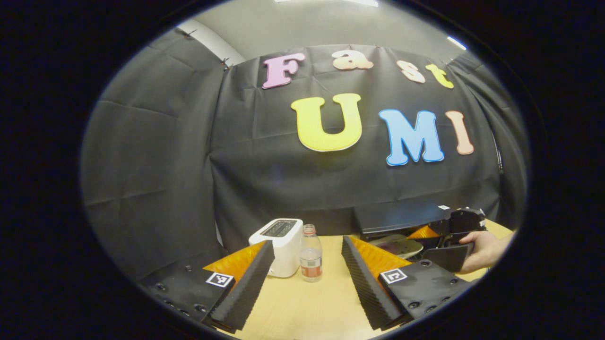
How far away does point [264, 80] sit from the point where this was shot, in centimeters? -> Approximately 84.6 cm.
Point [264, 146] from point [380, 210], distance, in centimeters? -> They're about 64.0 cm apart.
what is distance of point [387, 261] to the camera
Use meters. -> Roughly 0.081 m.
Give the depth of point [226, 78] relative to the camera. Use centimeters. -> Point [226, 78] sits about 88.7 cm away.
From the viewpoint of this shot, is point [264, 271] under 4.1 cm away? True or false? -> false
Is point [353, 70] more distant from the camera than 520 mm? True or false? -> true
